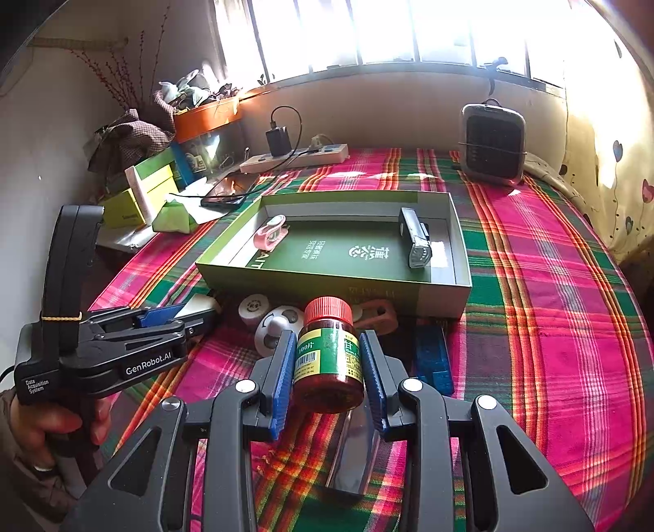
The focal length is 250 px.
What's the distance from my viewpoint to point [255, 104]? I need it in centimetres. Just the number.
60.5

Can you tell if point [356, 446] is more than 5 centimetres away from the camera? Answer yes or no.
Yes.

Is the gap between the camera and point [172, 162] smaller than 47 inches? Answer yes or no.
Yes.

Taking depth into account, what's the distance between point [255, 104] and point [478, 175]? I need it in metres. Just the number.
0.634

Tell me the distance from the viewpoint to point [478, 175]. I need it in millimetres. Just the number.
339

